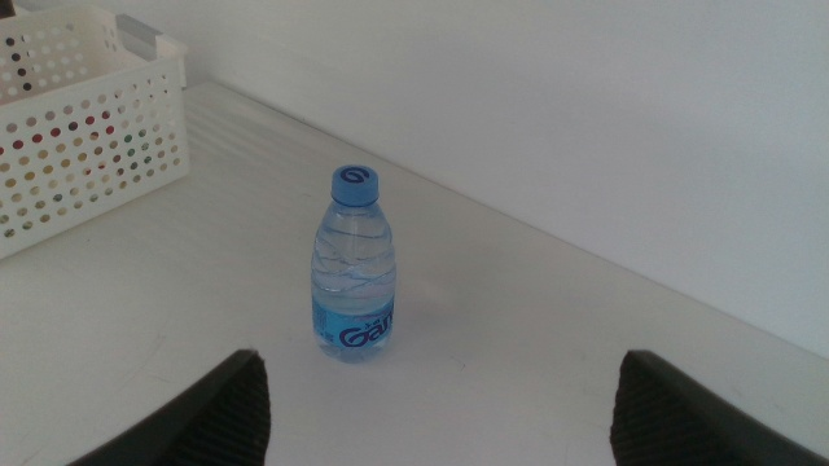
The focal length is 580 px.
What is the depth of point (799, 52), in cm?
43.4
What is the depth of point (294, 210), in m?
0.63
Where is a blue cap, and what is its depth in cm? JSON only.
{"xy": [355, 180], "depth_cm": 39.5}
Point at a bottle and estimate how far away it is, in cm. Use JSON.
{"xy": [352, 263], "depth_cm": 41.3}
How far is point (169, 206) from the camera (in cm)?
61.6
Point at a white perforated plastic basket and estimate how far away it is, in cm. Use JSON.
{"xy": [93, 136], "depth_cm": 53.3}
